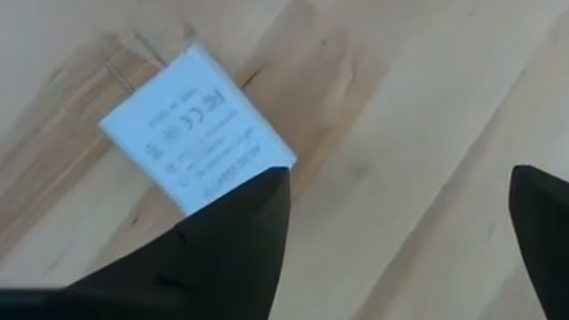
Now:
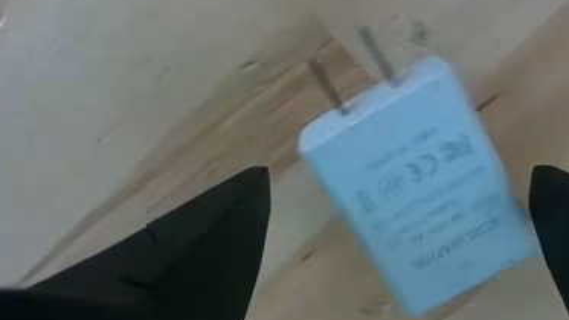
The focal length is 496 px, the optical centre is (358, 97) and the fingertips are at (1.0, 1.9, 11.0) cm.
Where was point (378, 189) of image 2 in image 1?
[161, 139]
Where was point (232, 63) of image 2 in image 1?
[44, 75]
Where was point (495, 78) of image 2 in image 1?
[254, 57]
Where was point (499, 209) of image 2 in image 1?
[258, 138]
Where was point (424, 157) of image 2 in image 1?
[192, 110]
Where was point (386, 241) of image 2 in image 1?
[176, 180]
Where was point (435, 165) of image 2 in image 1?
[201, 114]
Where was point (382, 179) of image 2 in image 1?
[162, 131]
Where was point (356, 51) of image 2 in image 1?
[141, 51]
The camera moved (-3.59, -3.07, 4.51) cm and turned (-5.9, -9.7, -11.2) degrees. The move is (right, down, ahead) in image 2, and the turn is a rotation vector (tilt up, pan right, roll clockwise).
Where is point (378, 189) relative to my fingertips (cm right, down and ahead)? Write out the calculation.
Same point in image 1: (161, 139)
Lens distortion: small
Corrected for the turn = (161, 139) rotated by (5.9, 9.7, 11.2) degrees = (253, 58)
Disparity in y = 58 − 189 = -131 px
Pixels from centre = 58 − 97 = -39 px
Depth = (focal length × move down − pixels from centre × move ahead) ÷ disparity = (496 × (-3.07) − (-39) × 4.51) ÷ (-131) = (-1522.72 − (-175.89)) ÷ (-131) = -1346.83 ÷ (-131) = 10.3 cm
Right of the camera = (x − centre x) × depth ÷ focal length = (378 − 358) × 10.3 ÷ 496 = 0.4 cm
Down from the camera = (y − centre y) × depth ÷ focal length = (189 − 97) × 10.3 ÷ 496 = 1.9 cm
Offset = (right, down, depth) − fingertips = (0.4, 1.9, 10.3) − (1.0, 1.9, 11.0) = (-0.6, 0.0, -0.7) cm
Between the fingers? yes
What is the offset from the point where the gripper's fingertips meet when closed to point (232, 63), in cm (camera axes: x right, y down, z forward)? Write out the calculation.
Same point in image 1: (44, 75)
Lens distortion: small
Corrected for the turn = (44, 75) rotated by (5.9, 9.7, 11.2) degrees = (161, -21)
Disparity in y = -21 − 63 = -84 px
Pixels from centre = -21 − 97 = -118 px
Depth = (focal length × move down − pixels from centre × move ahead) ÷ disparity = (496 × (-3.07) − (-118) × 4.51) ÷ (-84) = (-1522.72 − (-532.18)) ÷ (-84) = -990.54 ÷ (-84) = 11.8 cm
Right of the camera = (x − centre x) × depth ÷ focal length = (232 − 358) × 11.8 ÷ 496 = -3.0 cm
Down from the camera = (y − centre y) × depth ÷ focal length = (63 − 97) × 11.8 ÷ 496 = -0.8 cm
Offset = (right, down, depth) − fingertips = (-3.0, -0.8, 11.8) − (1.0, 1.9, 11.0) = (-4.0, -2.7, 0.8) cm
Between the fingers? no
